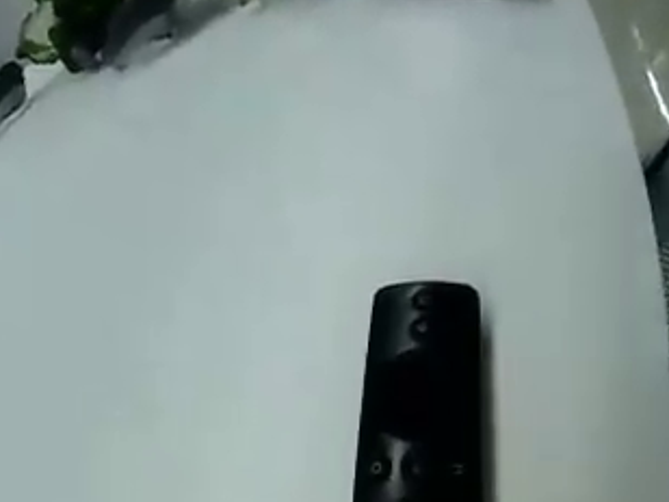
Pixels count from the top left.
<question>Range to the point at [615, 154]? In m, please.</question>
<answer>About 0.216 m</answer>
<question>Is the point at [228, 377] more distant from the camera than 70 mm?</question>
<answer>Yes</answer>
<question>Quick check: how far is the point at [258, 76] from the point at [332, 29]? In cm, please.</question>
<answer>About 10.0 cm</answer>
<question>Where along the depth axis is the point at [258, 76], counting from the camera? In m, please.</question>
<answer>About 0.341 m</answer>
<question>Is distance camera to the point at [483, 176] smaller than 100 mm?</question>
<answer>No</answer>
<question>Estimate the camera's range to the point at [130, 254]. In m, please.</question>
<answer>About 0.228 m</answer>
